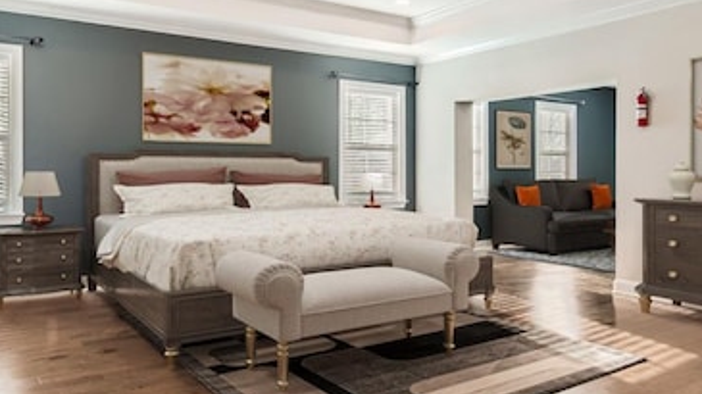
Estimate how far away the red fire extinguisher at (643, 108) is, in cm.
522.7
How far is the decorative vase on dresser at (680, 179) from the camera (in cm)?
471.5
